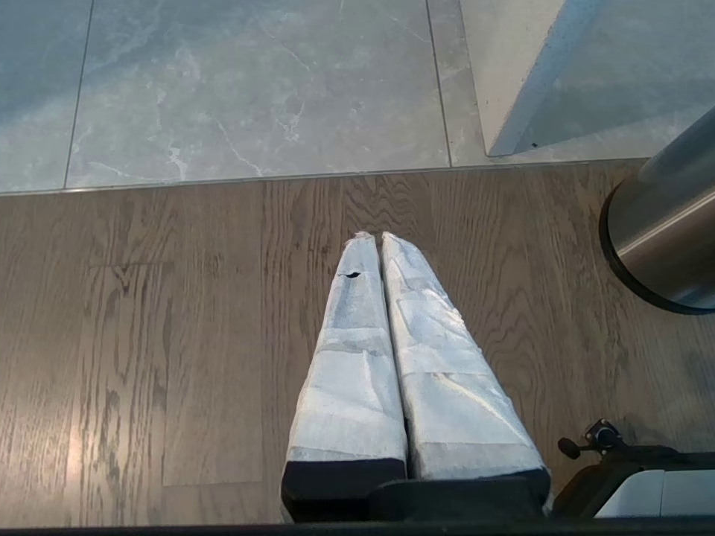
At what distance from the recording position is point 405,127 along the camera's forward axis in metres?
0.80

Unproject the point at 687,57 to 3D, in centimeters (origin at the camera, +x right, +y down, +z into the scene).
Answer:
(56.5, -36.1, 85.6)

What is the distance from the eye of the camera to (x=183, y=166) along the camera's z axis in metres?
0.76

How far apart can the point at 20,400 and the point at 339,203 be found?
52.7cm

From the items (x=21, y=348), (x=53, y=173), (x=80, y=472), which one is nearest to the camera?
(x=80, y=472)

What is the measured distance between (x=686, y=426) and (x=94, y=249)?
2.837ft

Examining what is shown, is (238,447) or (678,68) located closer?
(238,447)

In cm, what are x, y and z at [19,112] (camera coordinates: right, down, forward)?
(-57.3, -26.3, 79.2)

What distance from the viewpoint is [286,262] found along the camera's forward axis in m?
0.71

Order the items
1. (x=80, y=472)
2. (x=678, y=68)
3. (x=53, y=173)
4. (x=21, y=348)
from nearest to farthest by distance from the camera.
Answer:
(x=80, y=472) < (x=21, y=348) < (x=53, y=173) < (x=678, y=68)

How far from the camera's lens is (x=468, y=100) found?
0.82 meters

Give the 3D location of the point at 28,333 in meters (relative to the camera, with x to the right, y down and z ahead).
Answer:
(-0.468, 0.093, 0.662)

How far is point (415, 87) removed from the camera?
0.83 metres

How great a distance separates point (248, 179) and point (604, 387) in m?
0.60

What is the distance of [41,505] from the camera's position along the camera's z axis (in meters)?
0.59

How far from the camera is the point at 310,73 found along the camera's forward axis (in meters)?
0.83

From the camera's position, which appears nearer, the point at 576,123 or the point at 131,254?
the point at 131,254

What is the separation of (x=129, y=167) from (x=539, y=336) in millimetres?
675

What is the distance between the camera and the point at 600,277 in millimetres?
719

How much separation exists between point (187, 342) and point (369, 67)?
1.801 feet

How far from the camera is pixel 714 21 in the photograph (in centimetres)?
88.5

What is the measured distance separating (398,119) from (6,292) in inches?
25.85
